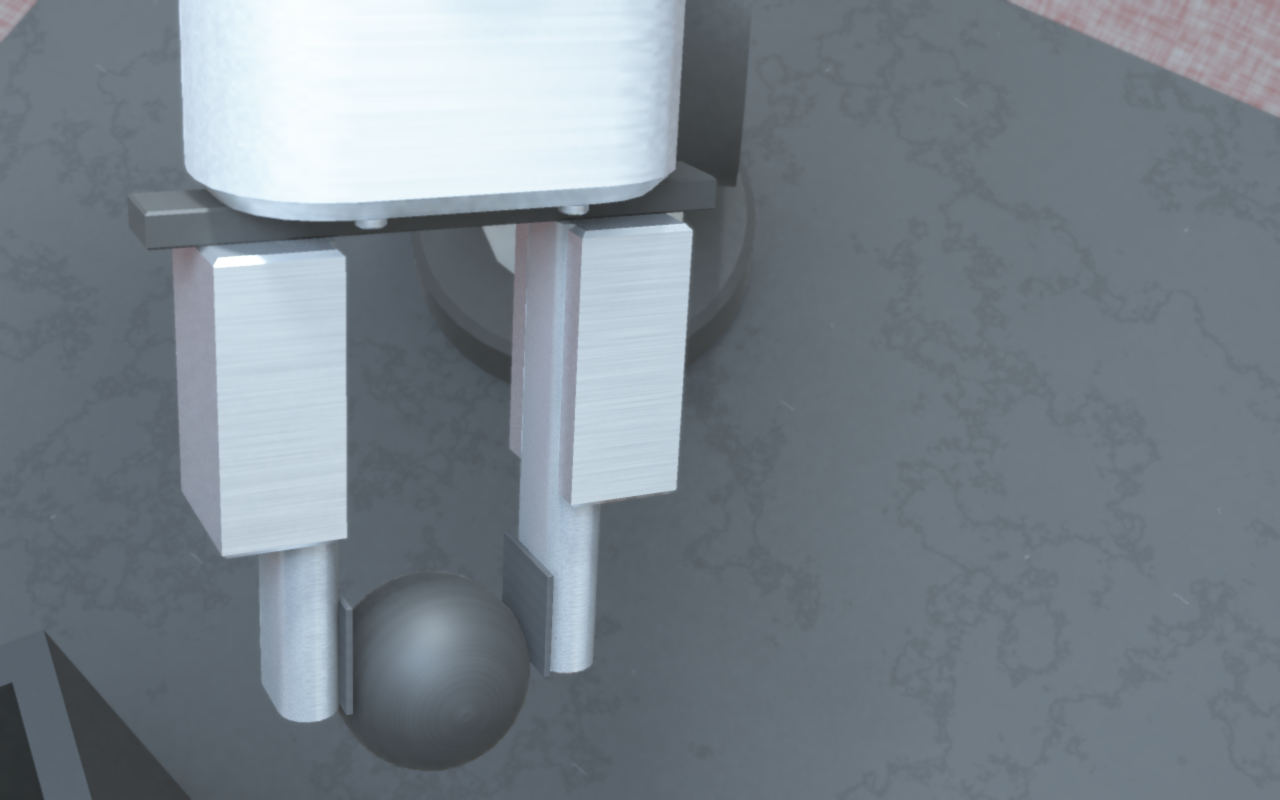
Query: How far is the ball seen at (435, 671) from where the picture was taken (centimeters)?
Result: 31.2
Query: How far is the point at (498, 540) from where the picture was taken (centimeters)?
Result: 72.4
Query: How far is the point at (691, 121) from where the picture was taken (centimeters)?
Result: 60.2
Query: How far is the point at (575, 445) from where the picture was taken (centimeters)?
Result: 31.0
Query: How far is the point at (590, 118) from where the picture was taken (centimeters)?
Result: 28.2
